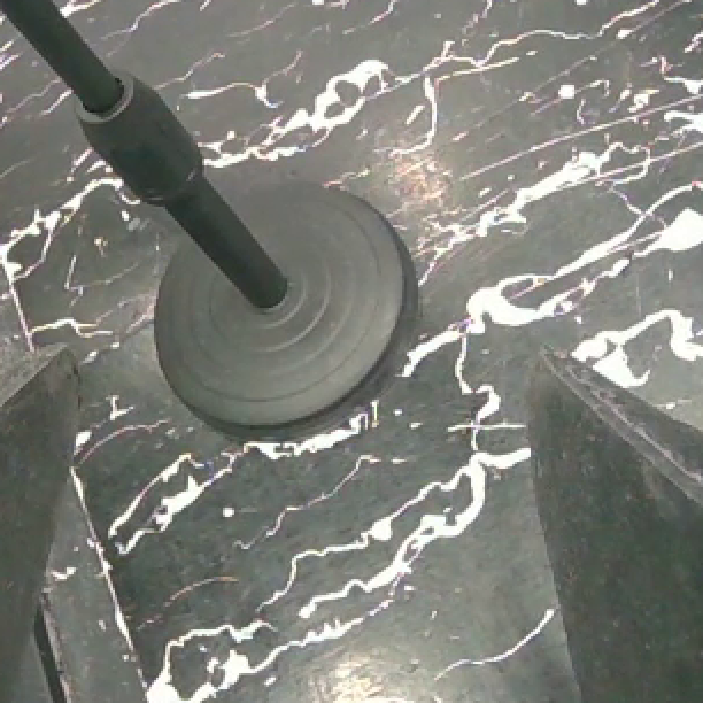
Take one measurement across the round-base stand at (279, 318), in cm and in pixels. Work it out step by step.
Actual size: about 10.7 cm
Edges: (176, 394), (395, 235)
Size in pixels = sqrt((395 - 176)^2 + (394 - 235)^2) = 271 px
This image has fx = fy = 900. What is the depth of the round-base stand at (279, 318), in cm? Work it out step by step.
Distance from the camera = focal length * actual size / size in pixels = 900 * 10.7 / 271 = 35.5 cm
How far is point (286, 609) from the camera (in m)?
0.317
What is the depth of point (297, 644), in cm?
31.0
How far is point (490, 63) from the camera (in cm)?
39.5
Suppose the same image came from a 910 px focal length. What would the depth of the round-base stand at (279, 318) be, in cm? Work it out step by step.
Distance from the camera = focal length * actual size / size in pixels = 910 * 10.7 / 271 = 35.9 cm
